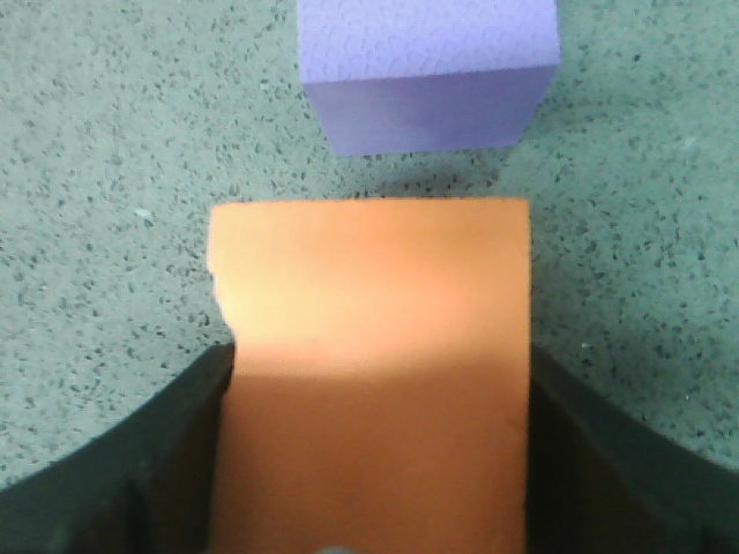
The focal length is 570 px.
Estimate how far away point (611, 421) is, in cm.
8.1
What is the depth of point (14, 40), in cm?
20.9
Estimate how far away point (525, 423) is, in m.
0.09
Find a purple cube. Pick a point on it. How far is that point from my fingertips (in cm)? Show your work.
Where the fingertips would meet: pixel (368, 415), depth ≈ 11.6 cm
Purple cube: pixel (404, 75), depth ≈ 12.9 cm
Ahead = object depth - fingertip depth = 12.9 - 11.6 = 1.3 cm
Right of the fingertips ≈ 0.8 cm
Down from the fingertips ≈ -7.3 cm
Straight-line distance = √(ahead² + right² + down²) = √(1.3² + 0.8² + (-7.3)²) = 7.5 cm
